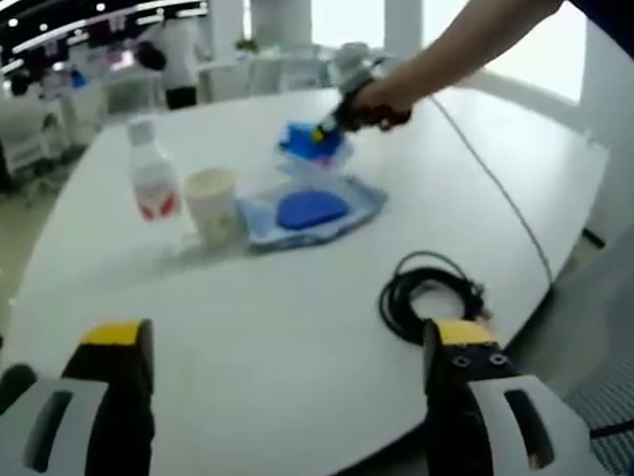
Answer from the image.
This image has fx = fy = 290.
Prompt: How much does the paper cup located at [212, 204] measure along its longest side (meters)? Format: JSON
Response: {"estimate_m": 0.096}

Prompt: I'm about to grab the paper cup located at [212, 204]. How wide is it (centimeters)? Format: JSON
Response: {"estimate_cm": 5.4}

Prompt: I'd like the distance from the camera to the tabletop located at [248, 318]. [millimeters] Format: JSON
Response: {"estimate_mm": 270}

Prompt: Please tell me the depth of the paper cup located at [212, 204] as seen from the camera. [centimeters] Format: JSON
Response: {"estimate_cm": 32.6}

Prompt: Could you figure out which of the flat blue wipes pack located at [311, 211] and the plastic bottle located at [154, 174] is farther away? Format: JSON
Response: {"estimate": "flat blue wipes pack"}

